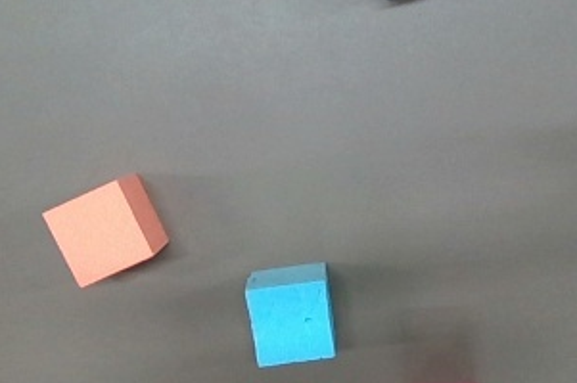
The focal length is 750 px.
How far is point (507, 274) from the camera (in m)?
0.595
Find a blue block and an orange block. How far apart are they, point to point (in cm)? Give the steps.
Blue block: pixel (288, 297), depth ≈ 52.8 cm
Orange block: pixel (108, 230), depth ≈ 52.5 cm
Offset in the image plane ≈ 13.6 cm
Depth offset = 52.8 - 52.5 = 0.3 cm
Straight-line distance = √(offset in the image plane² + depth offset²) = √(13.6² + 0.3²) = 13.6 cm
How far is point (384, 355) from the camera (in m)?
0.608
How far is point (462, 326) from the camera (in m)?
0.603
